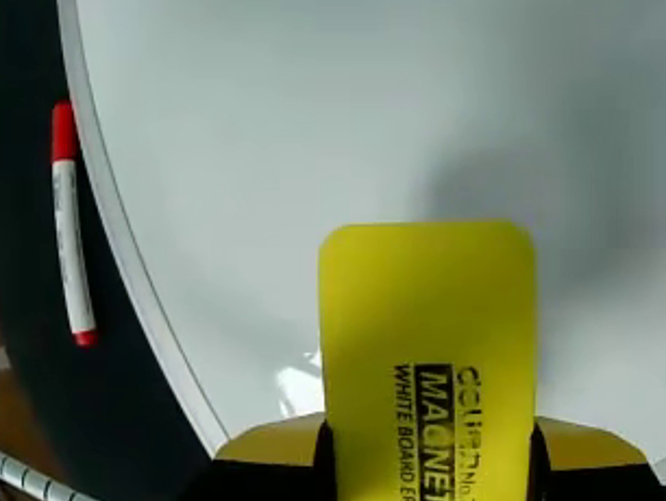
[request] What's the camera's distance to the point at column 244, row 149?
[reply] 210 mm
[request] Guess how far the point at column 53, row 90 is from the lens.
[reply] 251 mm
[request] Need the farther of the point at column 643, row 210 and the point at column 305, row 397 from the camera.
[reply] the point at column 305, row 397
